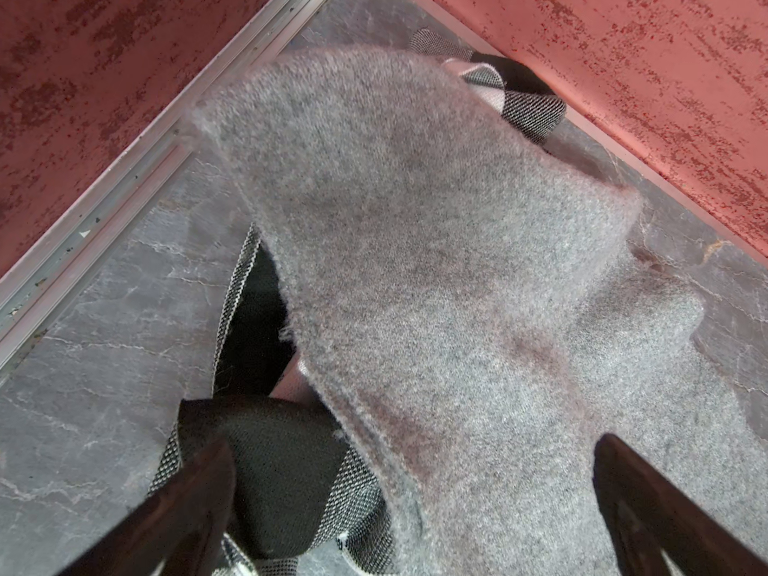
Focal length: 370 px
The distance separating the plain grey felt cloth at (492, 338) from the fingertips is 11.6 cm.
